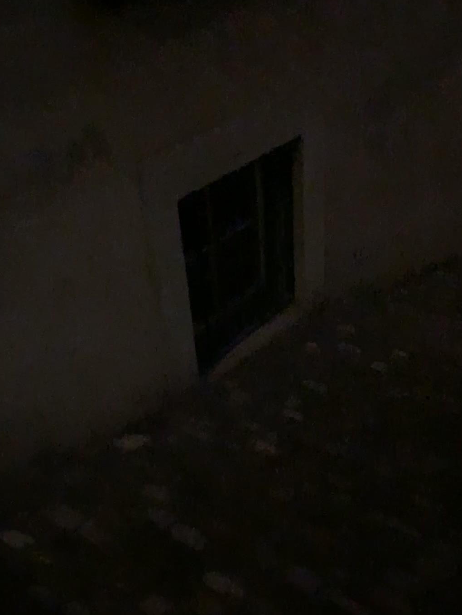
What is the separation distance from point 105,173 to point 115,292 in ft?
1.19

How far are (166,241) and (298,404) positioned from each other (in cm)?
75

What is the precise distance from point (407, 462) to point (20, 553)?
1.17m

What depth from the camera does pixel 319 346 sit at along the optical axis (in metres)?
2.97

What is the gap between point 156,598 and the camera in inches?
64.4

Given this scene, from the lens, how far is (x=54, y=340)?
1.99 metres

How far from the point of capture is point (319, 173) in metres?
3.00

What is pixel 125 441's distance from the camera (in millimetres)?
2250

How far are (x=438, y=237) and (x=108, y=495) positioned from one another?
271 cm

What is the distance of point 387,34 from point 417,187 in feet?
2.90

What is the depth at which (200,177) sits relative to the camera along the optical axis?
94.3 inches

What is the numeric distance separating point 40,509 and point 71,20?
4.16 ft

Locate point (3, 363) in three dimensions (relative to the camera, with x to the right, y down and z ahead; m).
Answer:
(-0.59, 0.15, 1.86)

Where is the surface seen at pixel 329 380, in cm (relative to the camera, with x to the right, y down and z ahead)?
(37, 27, 271)

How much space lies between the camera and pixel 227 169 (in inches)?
99.3

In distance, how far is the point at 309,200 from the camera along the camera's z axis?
3.01 meters

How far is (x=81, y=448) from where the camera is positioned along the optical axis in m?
2.17

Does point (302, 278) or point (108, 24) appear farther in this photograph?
point (302, 278)

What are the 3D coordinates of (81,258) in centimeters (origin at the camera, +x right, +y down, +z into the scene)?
(-42, -14, 201)
